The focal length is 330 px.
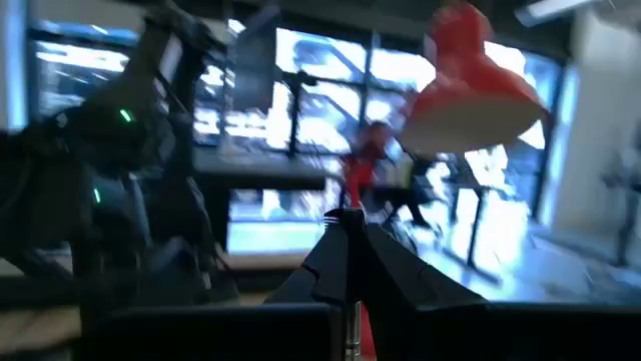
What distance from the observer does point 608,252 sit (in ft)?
12.161

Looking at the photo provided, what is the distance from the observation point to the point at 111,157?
25.6 centimetres

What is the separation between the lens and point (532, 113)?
0.252 meters

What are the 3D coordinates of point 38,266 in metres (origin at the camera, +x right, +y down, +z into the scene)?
(-0.401, 0.117, 0.443)

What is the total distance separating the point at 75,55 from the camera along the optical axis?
8.179ft

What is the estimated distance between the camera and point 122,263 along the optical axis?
0.253 m

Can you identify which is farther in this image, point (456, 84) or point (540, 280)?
point (540, 280)

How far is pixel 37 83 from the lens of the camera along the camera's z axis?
8.053 ft

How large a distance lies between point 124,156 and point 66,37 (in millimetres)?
3054

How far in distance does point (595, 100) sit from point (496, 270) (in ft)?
7.860

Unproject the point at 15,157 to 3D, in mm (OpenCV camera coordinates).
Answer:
(-194, -15, 199)

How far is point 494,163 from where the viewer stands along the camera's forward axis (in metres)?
3.908

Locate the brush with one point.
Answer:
(351,336)

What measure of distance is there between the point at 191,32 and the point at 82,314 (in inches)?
13.69

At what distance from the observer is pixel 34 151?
0.664 ft

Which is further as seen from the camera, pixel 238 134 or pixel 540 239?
pixel 540 239

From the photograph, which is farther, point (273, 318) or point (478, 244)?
point (478, 244)

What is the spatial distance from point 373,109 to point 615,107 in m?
2.956
